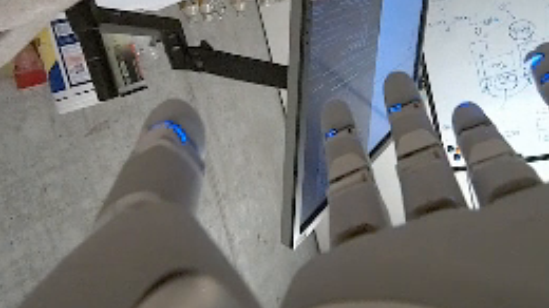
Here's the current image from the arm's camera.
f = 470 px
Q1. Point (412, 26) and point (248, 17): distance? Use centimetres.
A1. Estimated: 136.9 centimetres.

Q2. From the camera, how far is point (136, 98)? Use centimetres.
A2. Its depth is about 162.8 centimetres.

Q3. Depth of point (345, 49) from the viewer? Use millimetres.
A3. Depth: 742 millimetres.

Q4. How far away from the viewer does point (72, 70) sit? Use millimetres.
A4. It's roughly 1116 millimetres from the lens.

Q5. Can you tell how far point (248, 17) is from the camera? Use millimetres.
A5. Somewhere near 2304 millimetres.

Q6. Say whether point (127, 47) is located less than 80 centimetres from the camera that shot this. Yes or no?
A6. no

